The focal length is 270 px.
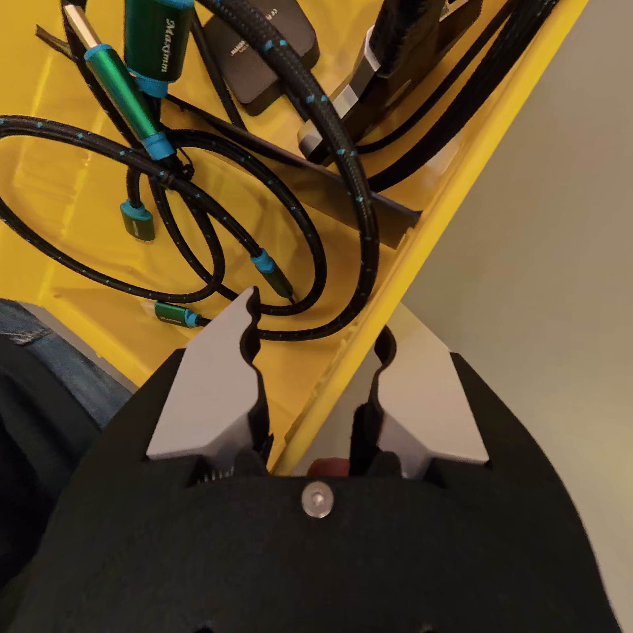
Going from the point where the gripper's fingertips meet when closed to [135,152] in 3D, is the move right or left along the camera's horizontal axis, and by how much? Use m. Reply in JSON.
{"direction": "left", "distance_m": 0.080}

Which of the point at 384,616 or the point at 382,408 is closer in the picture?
the point at 384,616

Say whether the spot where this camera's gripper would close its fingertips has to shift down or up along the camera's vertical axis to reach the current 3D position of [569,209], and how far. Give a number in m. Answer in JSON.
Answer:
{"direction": "up", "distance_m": 0.042}

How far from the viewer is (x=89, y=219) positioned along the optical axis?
0.18 meters

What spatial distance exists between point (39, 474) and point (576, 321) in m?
0.44

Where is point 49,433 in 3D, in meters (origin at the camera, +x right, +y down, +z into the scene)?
(-0.259, 0.114, 0.258)

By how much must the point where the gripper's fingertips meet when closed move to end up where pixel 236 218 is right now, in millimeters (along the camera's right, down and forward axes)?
(-55, -52, 29)

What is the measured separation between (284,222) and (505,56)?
12.6cm

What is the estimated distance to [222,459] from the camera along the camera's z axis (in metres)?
0.07

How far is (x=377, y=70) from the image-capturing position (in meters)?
0.11

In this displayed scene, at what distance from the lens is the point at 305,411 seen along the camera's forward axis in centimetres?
10.3

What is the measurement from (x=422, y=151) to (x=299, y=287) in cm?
10.4

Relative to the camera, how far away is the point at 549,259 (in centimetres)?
14.4

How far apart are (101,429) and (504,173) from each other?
0.40 m

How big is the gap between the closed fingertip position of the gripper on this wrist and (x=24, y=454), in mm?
326

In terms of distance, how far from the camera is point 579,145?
139 mm

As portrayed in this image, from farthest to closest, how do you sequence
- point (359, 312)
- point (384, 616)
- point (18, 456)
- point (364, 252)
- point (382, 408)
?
1. point (18, 456)
2. point (359, 312)
3. point (364, 252)
4. point (382, 408)
5. point (384, 616)

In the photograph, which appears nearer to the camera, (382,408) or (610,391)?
(382,408)

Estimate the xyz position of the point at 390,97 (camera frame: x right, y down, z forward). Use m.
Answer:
(0.036, -0.107, 0.129)

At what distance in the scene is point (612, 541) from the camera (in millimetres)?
141

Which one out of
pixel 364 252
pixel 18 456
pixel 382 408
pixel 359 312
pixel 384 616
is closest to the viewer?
pixel 384 616

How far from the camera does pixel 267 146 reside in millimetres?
110

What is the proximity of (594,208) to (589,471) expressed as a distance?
13.9cm

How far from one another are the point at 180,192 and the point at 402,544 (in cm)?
14.1

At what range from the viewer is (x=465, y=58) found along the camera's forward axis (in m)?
0.12

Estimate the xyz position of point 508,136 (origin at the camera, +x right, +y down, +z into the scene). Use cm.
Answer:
(10.7, -10.0, 14.7)
